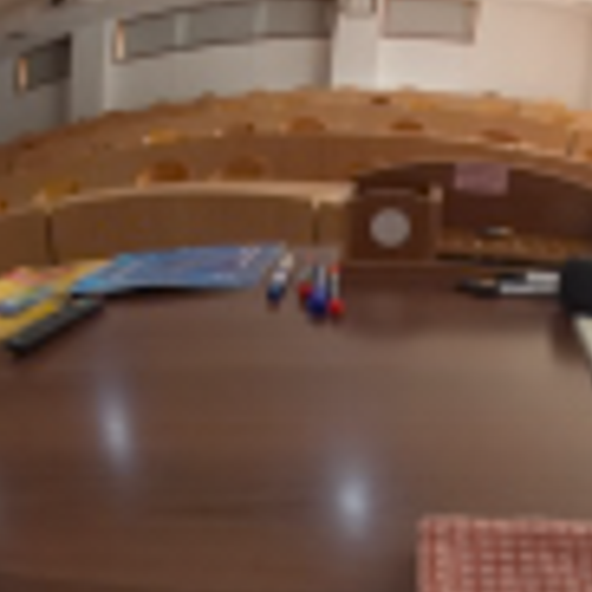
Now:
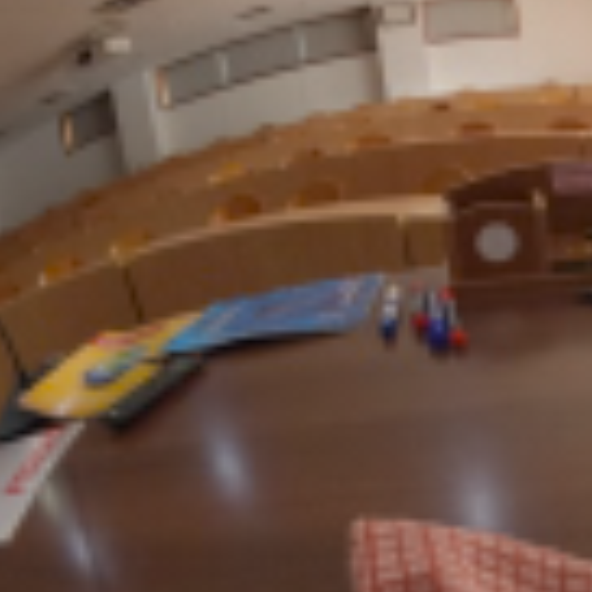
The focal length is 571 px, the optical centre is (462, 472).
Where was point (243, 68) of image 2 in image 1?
[200, 33]
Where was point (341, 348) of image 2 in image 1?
[229, 305]
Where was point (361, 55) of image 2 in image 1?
[314, 38]
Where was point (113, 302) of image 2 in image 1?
[31, 246]
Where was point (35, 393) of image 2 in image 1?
out of view
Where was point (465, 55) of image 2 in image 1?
[415, 53]
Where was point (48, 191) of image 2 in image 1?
out of view
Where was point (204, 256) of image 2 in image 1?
[123, 214]
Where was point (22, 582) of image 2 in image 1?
out of view
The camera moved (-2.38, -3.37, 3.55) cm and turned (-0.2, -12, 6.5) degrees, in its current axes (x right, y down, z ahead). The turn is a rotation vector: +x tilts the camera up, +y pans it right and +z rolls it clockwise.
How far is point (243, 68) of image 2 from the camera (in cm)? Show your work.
Match in image 1: (200, 33)
Lens distortion: too large to triangulate
Depth by eye: about 546.7 cm
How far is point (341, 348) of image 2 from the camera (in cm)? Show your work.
Match in image 1: (229, 305)
Lens distortion: too large to triangulate
Depth by eye: about 60.6 cm
